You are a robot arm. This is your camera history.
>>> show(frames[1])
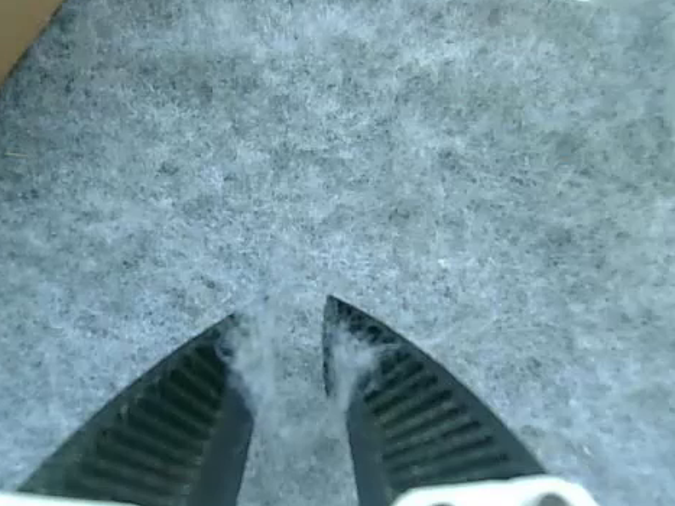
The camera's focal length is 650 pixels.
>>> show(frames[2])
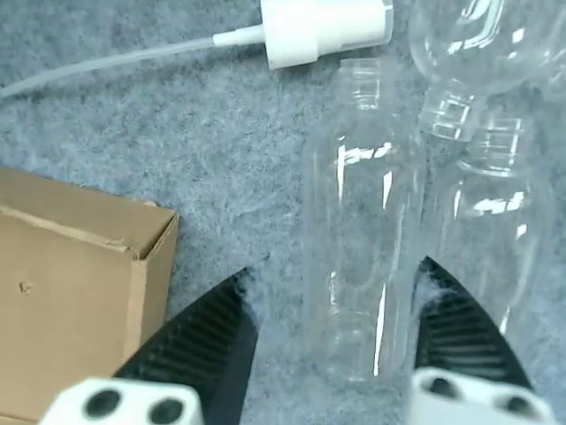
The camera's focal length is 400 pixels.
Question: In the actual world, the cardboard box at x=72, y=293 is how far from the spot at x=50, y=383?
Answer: Roughly 0.061 meters

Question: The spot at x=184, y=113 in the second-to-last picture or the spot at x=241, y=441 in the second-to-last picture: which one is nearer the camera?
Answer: The spot at x=241, y=441 in the second-to-last picture

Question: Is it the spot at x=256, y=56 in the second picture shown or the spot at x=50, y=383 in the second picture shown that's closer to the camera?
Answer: The spot at x=256, y=56 in the second picture shown

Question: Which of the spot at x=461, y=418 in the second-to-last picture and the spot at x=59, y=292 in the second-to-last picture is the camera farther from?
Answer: The spot at x=59, y=292 in the second-to-last picture

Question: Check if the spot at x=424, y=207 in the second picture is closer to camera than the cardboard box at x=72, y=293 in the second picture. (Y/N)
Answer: Y

